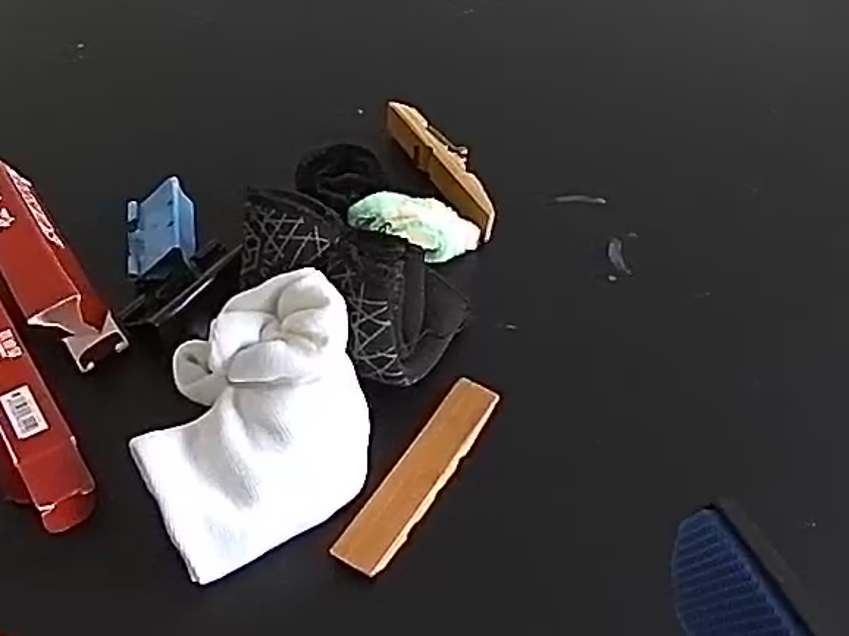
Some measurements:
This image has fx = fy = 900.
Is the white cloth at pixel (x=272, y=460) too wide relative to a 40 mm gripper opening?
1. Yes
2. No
1
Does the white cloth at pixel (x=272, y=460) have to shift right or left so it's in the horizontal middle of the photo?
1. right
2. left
1
